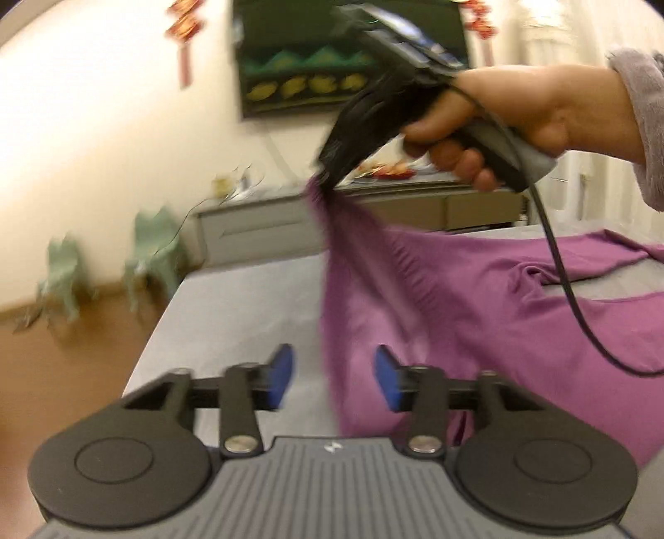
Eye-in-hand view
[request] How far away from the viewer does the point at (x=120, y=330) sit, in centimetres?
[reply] 115.9 cm or so.
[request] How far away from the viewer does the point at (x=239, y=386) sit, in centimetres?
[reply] 8.6 cm or so.
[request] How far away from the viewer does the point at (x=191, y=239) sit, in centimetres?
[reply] 160.9 cm or so.
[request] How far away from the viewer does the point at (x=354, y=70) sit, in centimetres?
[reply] 133.3 cm or so.
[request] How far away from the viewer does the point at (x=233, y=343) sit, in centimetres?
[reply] 28.2 cm or so.
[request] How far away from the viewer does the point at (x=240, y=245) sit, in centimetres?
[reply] 139.4 cm or so.
